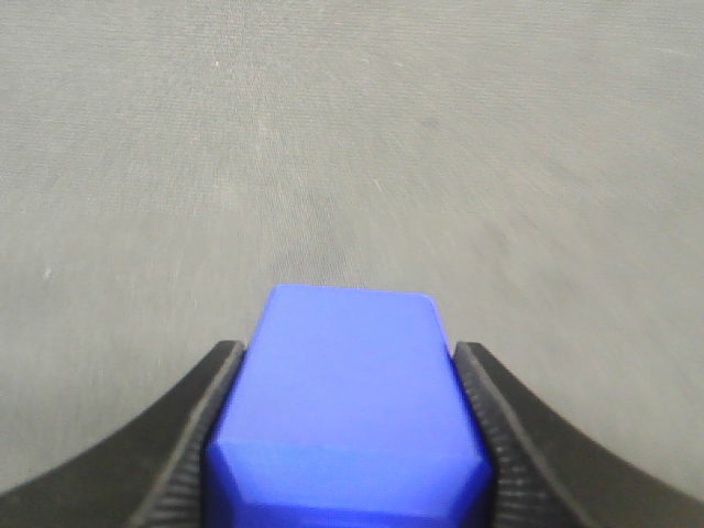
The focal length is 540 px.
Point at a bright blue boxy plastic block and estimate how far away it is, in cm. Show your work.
Pixel: (345, 429)
Endpoints: (223, 406), (465, 406)
Size in pixels = 465 - 223 = 242 px
Real size ≈ 4.3 cm
Depth = focal length * real size / size in pixels = 540 * 4.3 / 242 = 9.6 cm
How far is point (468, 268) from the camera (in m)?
0.330
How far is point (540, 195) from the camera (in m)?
0.333
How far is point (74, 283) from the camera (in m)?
0.352
